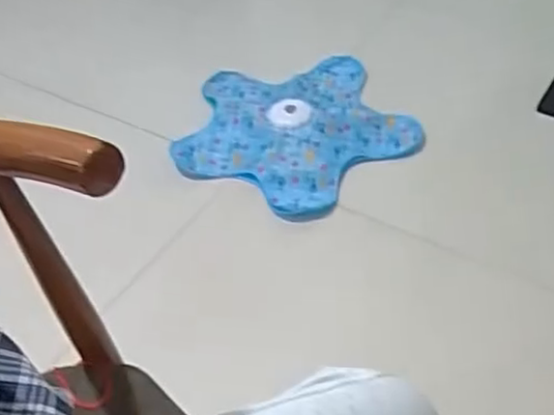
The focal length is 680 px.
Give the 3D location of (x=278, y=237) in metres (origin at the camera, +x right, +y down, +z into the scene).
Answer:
(0.004, 0.063, 1.414)

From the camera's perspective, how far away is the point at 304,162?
140.2cm

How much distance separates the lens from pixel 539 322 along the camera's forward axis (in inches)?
52.02

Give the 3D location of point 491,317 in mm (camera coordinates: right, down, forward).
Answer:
(427, 218, 1357)

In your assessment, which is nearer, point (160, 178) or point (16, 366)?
point (16, 366)

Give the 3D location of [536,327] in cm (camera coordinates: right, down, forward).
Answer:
(50.3, 23.4, 132.4)

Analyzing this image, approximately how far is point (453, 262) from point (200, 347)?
0.566 metres

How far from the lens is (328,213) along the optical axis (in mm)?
1365

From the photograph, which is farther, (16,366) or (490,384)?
(490,384)

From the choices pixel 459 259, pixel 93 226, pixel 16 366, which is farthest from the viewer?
pixel 93 226

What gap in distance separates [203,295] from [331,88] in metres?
0.561

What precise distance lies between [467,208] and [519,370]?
1.109 ft

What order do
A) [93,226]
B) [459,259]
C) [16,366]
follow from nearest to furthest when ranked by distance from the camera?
1. [16,366]
2. [459,259]
3. [93,226]

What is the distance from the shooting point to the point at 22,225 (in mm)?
573

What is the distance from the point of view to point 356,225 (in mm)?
1362

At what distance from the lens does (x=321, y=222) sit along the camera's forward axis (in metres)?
1.376

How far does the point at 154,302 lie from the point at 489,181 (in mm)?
766

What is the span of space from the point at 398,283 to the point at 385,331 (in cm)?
11.2

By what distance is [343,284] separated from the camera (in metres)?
1.423

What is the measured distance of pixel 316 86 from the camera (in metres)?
1.588

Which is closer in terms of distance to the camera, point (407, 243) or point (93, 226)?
point (407, 243)

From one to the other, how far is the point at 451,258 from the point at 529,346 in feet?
0.751

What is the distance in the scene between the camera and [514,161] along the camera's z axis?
4.695 feet
